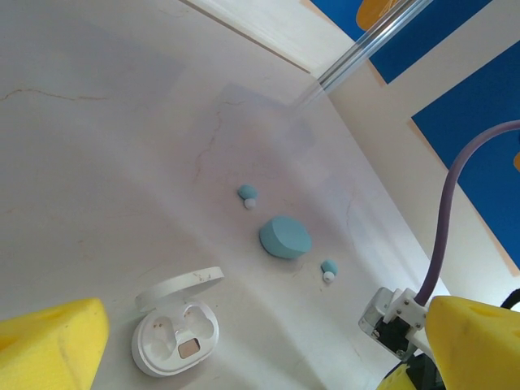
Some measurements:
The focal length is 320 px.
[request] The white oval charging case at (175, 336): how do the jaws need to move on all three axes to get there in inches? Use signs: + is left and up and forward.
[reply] +2.2, -3.7, +2.8
